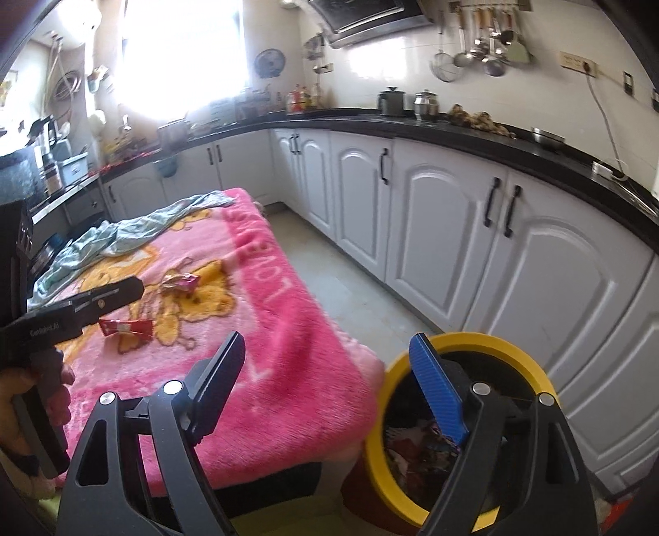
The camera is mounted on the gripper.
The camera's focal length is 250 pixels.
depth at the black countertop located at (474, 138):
45 cm
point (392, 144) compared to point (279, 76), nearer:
point (392, 144)
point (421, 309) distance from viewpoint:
89 cm
